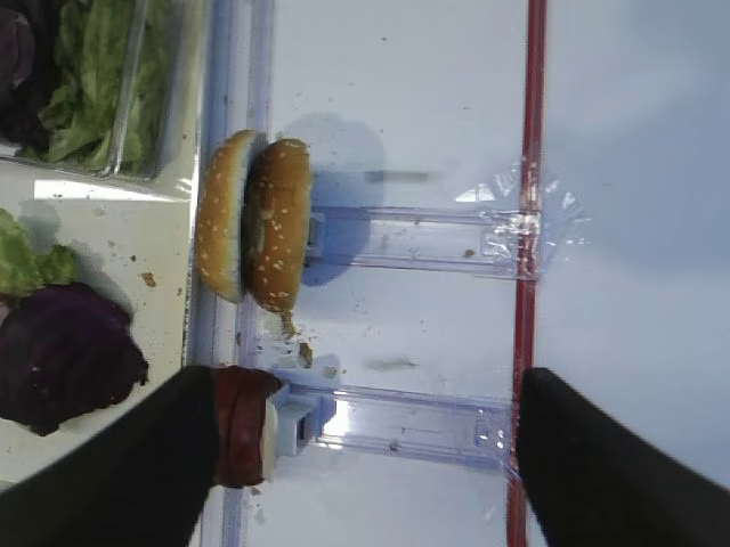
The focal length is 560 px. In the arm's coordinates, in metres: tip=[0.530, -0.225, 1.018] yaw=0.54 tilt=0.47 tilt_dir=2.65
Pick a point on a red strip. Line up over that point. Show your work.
Red strip: at (533, 111)
Where the gripper would land: (454, 321)
Gap right in the image ≈ 0.043 m
Gap up in the image ≈ 0.120 m
Image right, in the arm's axes = (cos(yaw), sin(yaw)) = (cos(0.54), sin(0.54)) = (0.858, 0.514)
Image up, in the arm's axes = (-sin(yaw), cos(yaw)) = (-0.514, 0.858)
Move = gap right × image right + gap up × image up = 0.043 × (0.858, 0.514) + 0.120 × (-0.514, 0.858) = (-0.025, 0.125) m
Target = tip + move = (0.530, -0.225) + (-0.025, 0.125) = (0.505, -0.100) m
Length of the move = √((-0.025)² + 0.125²) = 0.127 m
Already lined up (within 0.02 m)? 0.127 ≥ 0.02, so no
